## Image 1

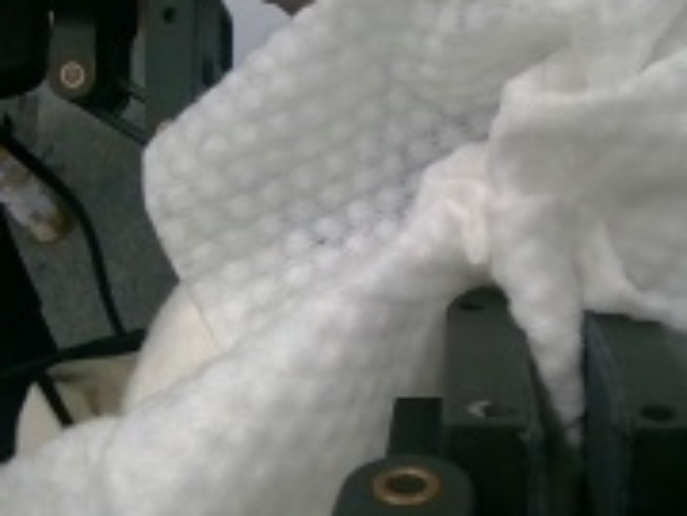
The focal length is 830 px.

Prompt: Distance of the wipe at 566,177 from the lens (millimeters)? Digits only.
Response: 94

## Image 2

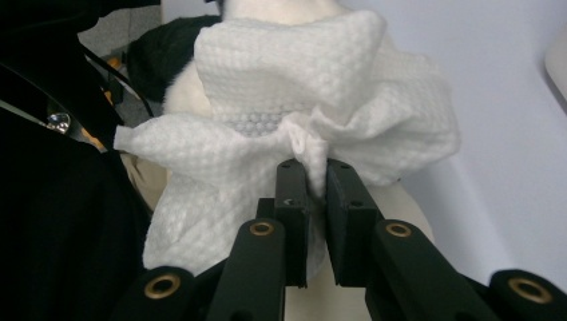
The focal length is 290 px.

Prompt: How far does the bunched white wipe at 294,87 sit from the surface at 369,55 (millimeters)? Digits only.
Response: 28

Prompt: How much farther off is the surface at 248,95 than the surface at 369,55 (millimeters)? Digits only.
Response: 28

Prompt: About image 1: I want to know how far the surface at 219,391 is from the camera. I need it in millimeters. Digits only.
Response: 97

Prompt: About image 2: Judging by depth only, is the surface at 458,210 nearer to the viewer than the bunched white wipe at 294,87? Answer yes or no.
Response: No

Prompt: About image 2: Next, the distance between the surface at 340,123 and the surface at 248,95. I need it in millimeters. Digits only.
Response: 45

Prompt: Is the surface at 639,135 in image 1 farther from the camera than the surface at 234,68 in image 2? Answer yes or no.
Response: No

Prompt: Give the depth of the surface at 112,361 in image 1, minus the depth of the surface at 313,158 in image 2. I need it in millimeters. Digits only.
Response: 375

